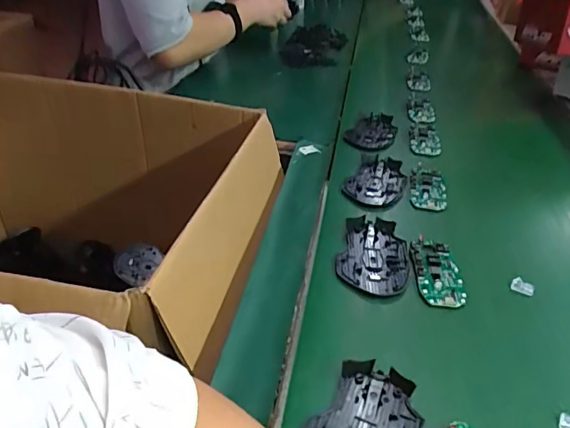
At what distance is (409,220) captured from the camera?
0.551 meters

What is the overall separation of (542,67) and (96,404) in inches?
40.67

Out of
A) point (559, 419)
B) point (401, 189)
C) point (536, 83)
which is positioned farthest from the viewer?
point (536, 83)

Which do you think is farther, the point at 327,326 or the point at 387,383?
the point at 327,326

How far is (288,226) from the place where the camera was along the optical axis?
518 mm

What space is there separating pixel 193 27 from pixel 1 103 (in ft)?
0.890

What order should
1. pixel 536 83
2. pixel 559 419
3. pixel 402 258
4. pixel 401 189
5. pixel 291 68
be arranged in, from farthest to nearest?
pixel 536 83, pixel 291 68, pixel 401 189, pixel 402 258, pixel 559 419

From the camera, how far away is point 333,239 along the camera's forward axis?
52.4 centimetres

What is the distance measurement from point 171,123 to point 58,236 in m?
0.325

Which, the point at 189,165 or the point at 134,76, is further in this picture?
the point at 134,76

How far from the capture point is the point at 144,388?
23.7 centimetres

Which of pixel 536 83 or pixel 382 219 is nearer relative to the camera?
pixel 382 219

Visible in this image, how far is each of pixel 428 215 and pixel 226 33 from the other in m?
0.421

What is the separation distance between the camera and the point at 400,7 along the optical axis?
1.367m

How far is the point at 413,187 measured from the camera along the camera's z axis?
596mm

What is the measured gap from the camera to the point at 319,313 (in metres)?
0.441

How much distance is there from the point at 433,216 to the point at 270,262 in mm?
214

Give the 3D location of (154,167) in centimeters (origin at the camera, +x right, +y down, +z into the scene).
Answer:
(-18.5, -6.6, 68.1)

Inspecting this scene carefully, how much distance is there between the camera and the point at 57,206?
2.525 feet

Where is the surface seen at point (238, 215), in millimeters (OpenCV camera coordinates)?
(-52, 1, 528)

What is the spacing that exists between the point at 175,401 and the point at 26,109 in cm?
53.1

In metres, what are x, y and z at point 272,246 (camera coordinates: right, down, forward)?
(-0.013, 0.033, 0.486)

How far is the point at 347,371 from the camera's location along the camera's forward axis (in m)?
0.383
